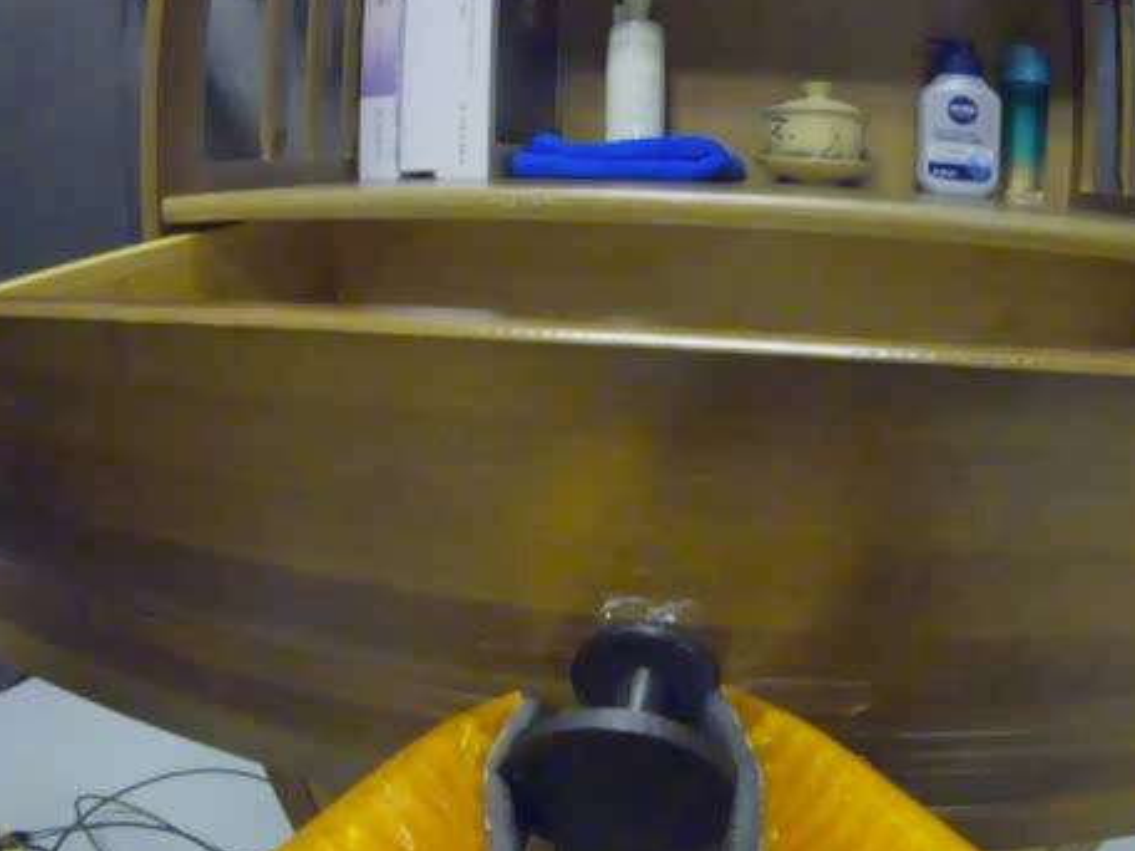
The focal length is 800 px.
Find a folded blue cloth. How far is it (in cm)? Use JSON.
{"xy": [625, 158], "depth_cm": 49.1}
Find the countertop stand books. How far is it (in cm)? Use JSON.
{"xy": [464, 18], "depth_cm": 46.0}
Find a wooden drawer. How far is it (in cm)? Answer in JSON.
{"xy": [737, 516], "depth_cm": 12.9}
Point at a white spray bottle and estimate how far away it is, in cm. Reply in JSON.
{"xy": [638, 55], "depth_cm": 55.3}
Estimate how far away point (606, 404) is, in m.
0.126
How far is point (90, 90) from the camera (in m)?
0.915
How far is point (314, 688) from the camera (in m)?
0.150
